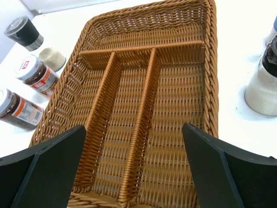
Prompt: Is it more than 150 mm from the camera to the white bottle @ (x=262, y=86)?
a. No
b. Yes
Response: b. Yes

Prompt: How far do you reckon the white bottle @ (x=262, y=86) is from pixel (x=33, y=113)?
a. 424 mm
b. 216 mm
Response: a. 424 mm

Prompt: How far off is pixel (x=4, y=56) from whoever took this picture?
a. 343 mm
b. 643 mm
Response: b. 643 mm

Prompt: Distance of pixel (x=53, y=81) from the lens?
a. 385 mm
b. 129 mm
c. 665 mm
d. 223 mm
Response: a. 385 mm

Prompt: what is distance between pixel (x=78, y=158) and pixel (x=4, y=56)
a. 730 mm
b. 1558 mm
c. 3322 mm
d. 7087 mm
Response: a. 730 mm

